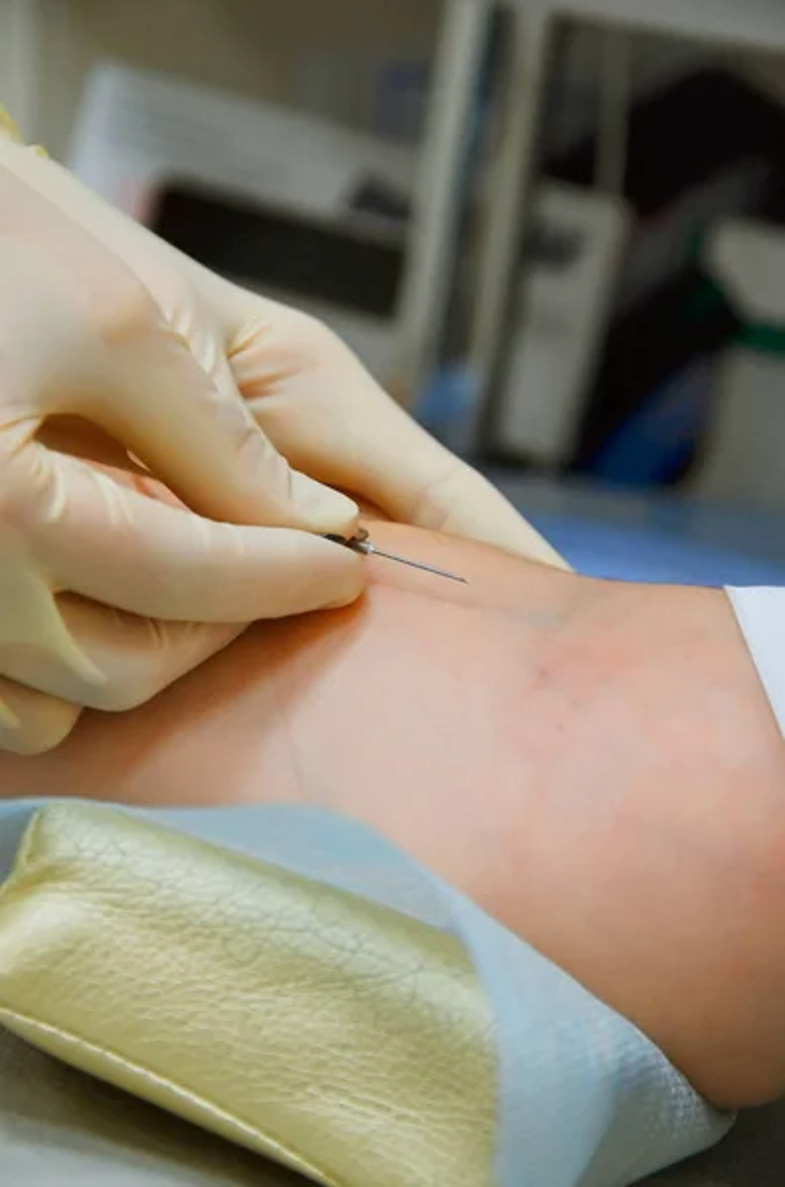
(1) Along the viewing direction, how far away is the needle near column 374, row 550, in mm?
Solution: 457 mm
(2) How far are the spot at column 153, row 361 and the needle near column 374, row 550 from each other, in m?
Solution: 0.071 m
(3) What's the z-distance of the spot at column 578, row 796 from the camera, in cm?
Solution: 41.1 cm
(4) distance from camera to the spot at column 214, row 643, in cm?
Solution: 43.1 cm
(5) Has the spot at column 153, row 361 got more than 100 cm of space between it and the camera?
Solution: no
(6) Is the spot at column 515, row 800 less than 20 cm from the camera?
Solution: no
